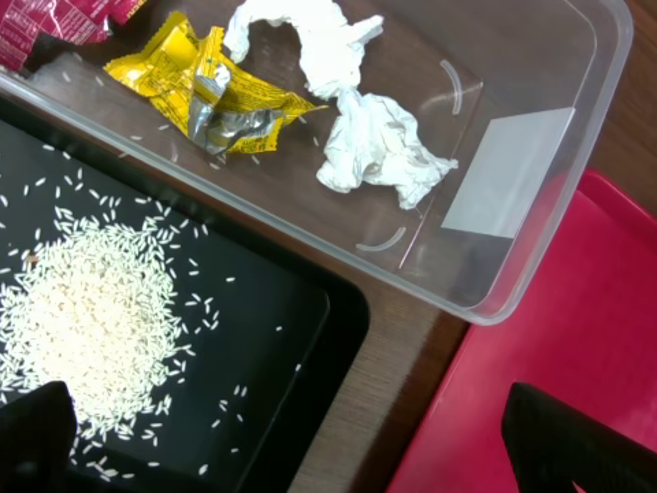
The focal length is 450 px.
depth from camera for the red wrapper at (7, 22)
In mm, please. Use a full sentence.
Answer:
From where the picture was taken, the red wrapper at (7, 22) is about 214 millimetres away.
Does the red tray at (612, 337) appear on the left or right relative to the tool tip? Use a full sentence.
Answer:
With respect to the fingers, the red tray is located on the right.
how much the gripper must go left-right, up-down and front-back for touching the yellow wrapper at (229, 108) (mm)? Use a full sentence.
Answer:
The end effector reaches the yellow wrapper at (229, 108) with its fingertips after moving 34 millimetres left, 34 millimetres up and 179 millimetres forward.
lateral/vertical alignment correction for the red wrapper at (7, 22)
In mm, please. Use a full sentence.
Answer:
Aligning the claw with the red wrapper at (7, 22) in the end effector's frame takes 139 millimetres left and 77 millimetres up.
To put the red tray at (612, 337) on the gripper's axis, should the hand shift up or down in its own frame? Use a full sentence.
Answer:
In the end effector's frame, pointing straight at the red tray at (612, 337) requires the gripper to move down.
